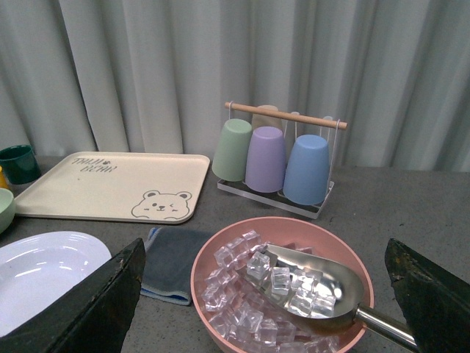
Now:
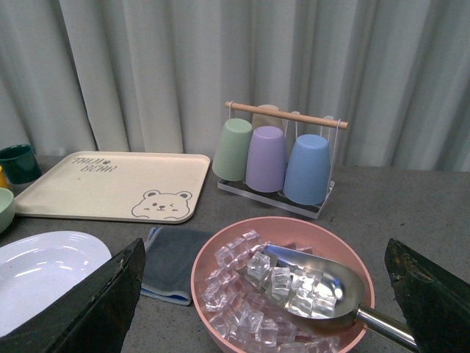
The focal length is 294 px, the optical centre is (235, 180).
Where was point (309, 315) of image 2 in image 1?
[309, 315]
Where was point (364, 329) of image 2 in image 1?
[363, 329]
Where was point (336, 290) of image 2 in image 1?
[336, 289]
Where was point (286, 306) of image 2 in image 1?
[286, 306]
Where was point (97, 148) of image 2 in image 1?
[97, 149]
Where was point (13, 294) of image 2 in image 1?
[13, 294]
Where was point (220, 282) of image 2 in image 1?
[220, 282]
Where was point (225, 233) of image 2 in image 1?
[224, 233]
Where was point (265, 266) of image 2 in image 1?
[265, 266]
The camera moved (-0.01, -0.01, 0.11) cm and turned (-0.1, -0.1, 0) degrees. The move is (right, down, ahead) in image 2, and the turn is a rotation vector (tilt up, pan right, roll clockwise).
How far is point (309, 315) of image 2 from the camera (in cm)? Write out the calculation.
Same point in image 1: (309, 315)
Lens distortion: small
Without the rotation = (309, 315) rotated by (0.1, 0.1, 0) degrees = (309, 314)
Disparity in y = 314 - 315 = -1 px, too small to triangulate
Depth ≈ 29.5 cm
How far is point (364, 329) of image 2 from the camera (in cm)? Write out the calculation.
Same point in image 1: (363, 329)
Lens distortion: small
Without the rotation = (363, 329) rotated by (0.1, 0.1, 0) degrees = (363, 328)
Disparity in x = 363 - 364 = -1 px, too small to triangulate
Depth ≈ 26.7 cm
